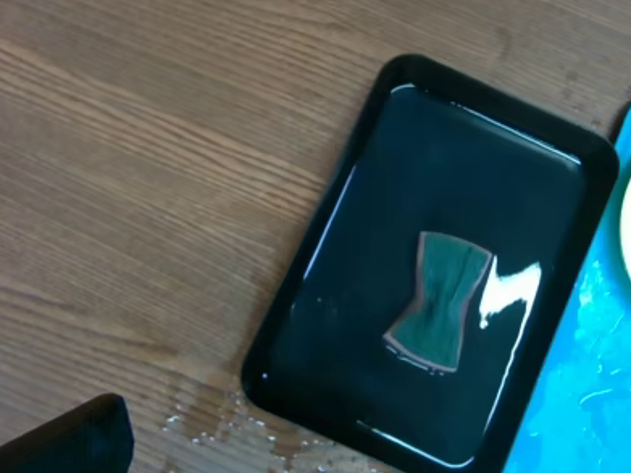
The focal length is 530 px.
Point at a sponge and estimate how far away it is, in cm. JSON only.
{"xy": [434, 297], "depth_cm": 39.2}
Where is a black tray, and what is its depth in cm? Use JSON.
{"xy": [352, 270], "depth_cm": 39.3}
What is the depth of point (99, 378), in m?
0.378
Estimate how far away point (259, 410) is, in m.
0.380
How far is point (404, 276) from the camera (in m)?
0.394
